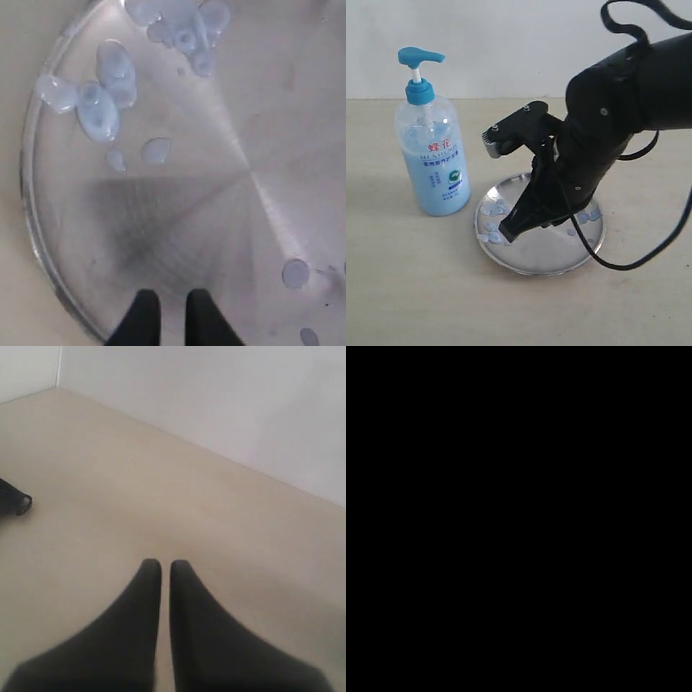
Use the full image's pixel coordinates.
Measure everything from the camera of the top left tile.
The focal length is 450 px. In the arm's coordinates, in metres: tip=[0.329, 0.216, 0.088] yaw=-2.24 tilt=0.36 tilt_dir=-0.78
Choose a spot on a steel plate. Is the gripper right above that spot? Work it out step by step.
Steel plate: at (255, 175)
Going straight down, the gripper lands at: (168, 270)
Gap right in the image ≈ 0.040 m
Gap up in the image ≈ 0.044 m
Image right, in the arm's axes = (cos(yaw), sin(yaw)) = (cos(-2.24), sin(-2.24)) = (-0.620, -0.784)
Image up, in the arm's axes = (-sin(yaw), cos(yaw)) = (0.784, -0.620)
Move = gap right · image right + gap up · image up = 0.040 · (-0.620, -0.784) + 0.044 · (0.784, -0.620) = (0.010, -0.059) m
Goal = tip + move = (0.329, 0.216) + (0.010, -0.059) = (0.339, 0.157) m
Distance to move = √(0.010² + (-0.059)²) = 0.060 m
Lined up (within 0.02 m)? 0.060 ≥ 0.02, so no
